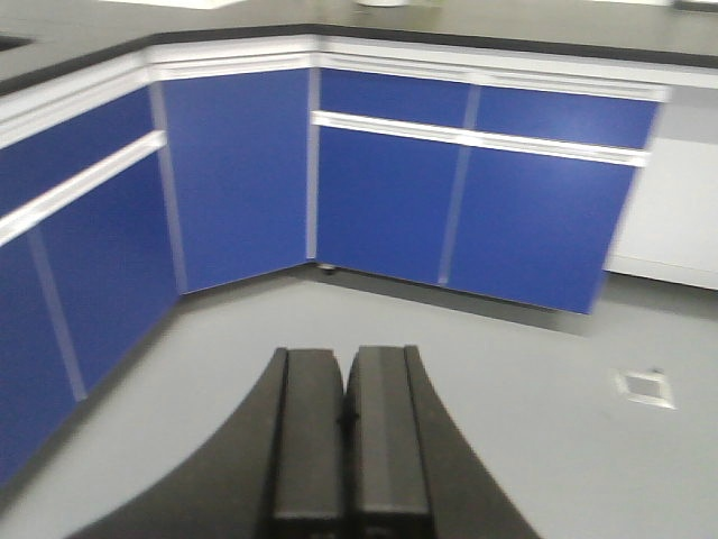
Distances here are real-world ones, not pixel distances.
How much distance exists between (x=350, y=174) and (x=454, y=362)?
553 millimetres

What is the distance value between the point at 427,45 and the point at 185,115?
0.560 m

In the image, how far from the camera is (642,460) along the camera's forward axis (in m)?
1.170

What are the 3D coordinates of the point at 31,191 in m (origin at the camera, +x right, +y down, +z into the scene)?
(-0.517, -0.090, 0.930)

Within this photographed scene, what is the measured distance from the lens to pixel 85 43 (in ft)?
3.366

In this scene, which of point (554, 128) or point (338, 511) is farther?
point (554, 128)

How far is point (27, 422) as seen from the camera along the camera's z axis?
101.2 centimetres

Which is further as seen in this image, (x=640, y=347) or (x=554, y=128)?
(x=640, y=347)

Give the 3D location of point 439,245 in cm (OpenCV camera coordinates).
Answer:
(25.7, 0.0, 148.4)

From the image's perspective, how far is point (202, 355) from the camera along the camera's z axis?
1399 millimetres

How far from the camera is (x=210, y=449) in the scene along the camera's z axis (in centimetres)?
8.5

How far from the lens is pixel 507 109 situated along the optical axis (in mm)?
1263

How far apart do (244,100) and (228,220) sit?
31.3cm

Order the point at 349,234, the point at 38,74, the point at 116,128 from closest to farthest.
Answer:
the point at 38,74 < the point at 116,128 < the point at 349,234

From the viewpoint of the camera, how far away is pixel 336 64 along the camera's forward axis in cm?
131.9

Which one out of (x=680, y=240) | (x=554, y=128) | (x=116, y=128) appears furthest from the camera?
(x=680, y=240)

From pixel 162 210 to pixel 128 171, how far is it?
162mm

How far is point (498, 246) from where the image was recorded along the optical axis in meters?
1.437

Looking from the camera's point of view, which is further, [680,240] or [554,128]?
[680,240]

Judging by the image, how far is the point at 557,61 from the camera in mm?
1173

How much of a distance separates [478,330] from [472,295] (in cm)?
16.6

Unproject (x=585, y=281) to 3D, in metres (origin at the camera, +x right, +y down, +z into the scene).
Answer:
(0.617, 0.092, 1.420)

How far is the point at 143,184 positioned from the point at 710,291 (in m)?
1.681
